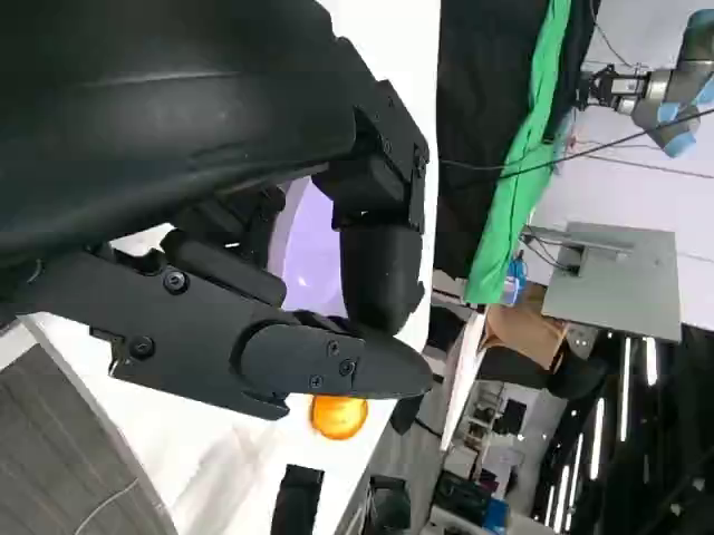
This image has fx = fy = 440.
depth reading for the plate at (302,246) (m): 0.37
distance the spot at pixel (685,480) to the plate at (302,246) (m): 4.26
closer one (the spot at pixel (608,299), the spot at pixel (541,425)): spot at pixel (608,299)
